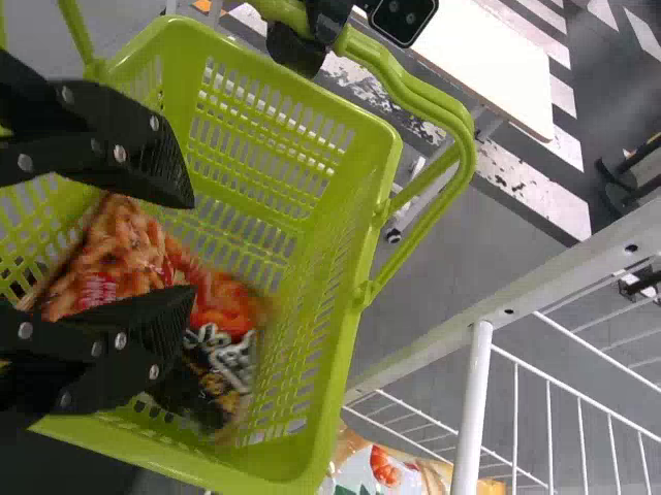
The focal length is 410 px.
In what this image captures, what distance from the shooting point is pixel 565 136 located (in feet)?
9.203

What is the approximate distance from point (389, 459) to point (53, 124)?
39.5cm

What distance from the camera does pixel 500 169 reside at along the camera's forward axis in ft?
7.403

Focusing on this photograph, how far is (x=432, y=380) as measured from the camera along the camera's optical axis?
1453mm

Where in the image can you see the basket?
[377,206]

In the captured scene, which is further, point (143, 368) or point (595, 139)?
point (595, 139)

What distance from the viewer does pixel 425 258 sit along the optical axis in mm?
1659

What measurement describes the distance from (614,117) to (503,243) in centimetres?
232.1

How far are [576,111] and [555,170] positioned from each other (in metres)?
0.985

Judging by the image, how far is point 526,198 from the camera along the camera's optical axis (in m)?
2.208

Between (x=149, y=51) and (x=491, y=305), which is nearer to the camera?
(x=491, y=305)

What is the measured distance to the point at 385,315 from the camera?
1.454 metres

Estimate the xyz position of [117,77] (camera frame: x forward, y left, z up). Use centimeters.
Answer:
(34.3, 18.5, 14.3)

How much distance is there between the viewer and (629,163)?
9.074 ft

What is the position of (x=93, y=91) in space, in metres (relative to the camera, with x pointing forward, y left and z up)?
(0.113, 0.068, 0.043)

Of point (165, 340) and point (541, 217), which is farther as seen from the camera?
point (541, 217)

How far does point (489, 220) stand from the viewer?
1.955 meters
